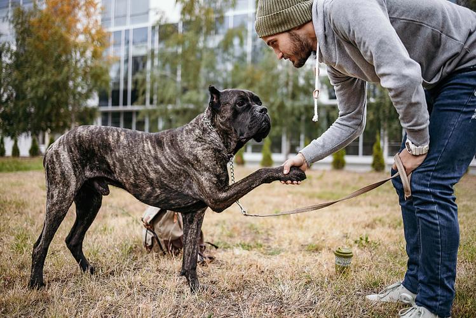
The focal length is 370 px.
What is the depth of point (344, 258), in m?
3.061
